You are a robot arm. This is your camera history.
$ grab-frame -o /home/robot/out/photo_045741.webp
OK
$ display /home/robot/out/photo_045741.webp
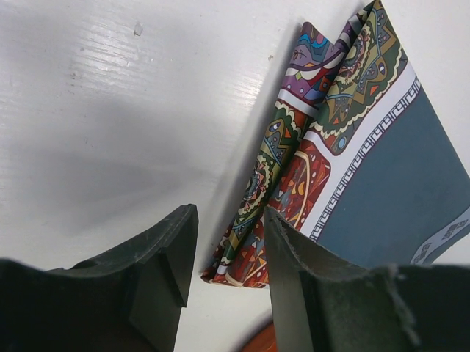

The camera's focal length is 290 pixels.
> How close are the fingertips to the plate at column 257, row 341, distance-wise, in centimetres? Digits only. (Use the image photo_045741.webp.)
17.4
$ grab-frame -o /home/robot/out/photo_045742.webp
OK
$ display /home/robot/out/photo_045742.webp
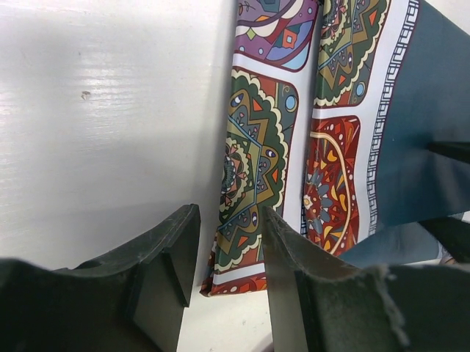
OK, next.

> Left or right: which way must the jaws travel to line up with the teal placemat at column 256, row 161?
right
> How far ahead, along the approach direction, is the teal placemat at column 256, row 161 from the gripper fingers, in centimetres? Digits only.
2.9
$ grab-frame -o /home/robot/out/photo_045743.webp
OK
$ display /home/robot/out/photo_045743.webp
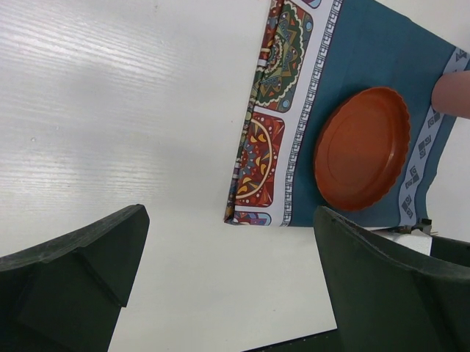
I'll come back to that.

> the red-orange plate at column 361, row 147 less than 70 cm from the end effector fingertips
Yes.
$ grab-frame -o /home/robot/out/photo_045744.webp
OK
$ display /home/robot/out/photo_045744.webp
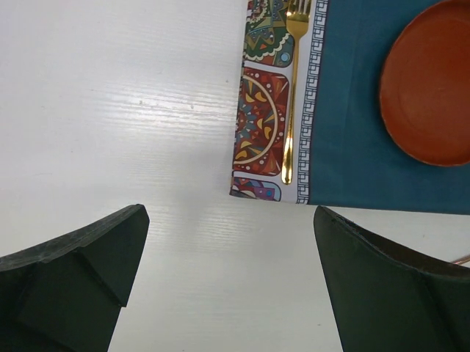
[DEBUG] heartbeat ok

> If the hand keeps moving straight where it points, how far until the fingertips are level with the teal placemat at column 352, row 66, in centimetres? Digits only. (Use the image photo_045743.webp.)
25.7
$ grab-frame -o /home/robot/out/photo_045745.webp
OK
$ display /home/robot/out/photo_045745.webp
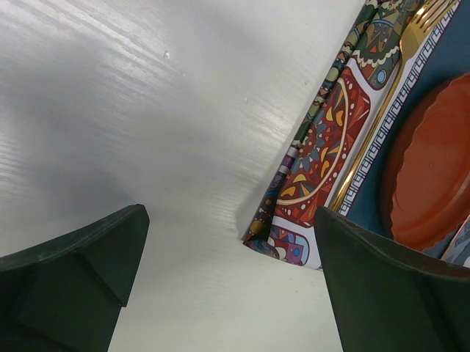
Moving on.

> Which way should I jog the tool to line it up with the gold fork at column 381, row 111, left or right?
right
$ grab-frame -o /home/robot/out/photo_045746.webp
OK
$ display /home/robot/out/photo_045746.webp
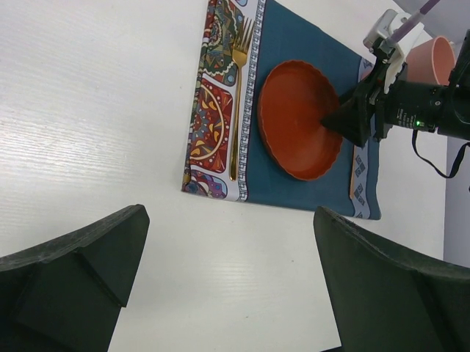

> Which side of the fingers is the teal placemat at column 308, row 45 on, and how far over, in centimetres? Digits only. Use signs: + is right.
11.2
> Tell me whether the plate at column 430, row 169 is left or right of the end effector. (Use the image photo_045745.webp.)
right
